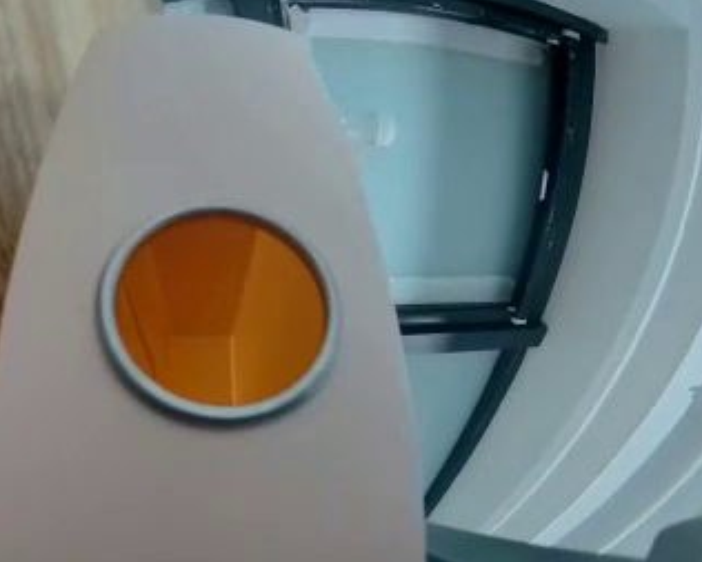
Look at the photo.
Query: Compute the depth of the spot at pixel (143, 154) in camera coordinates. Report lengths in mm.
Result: 84 millimetres
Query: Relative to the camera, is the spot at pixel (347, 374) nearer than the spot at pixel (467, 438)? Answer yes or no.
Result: Yes
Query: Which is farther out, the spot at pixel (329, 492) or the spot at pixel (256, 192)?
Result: The spot at pixel (256, 192)
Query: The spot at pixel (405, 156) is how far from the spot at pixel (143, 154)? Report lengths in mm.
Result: 909 millimetres
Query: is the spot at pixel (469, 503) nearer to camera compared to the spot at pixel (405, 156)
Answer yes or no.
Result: No
